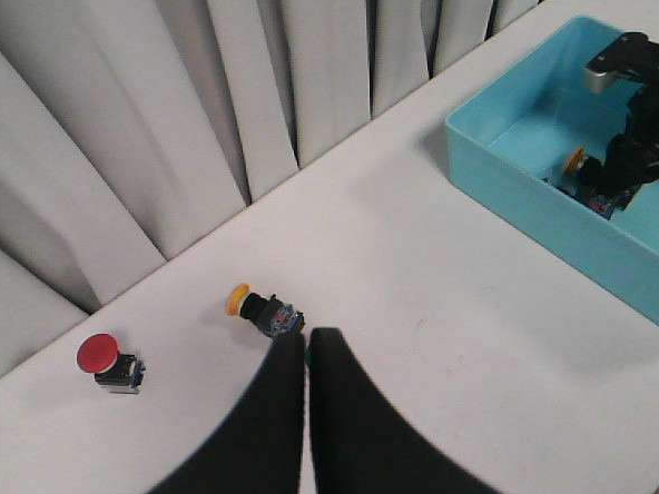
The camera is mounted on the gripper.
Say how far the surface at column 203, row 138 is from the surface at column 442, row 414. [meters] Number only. 0.352
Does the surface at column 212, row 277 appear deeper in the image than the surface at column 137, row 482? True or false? True.
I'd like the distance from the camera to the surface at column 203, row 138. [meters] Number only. 0.542
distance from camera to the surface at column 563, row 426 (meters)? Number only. 0.497
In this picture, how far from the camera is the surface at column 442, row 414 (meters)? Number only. 0.518
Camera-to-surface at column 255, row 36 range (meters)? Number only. 0.490
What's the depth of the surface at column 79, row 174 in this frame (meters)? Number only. 0.472
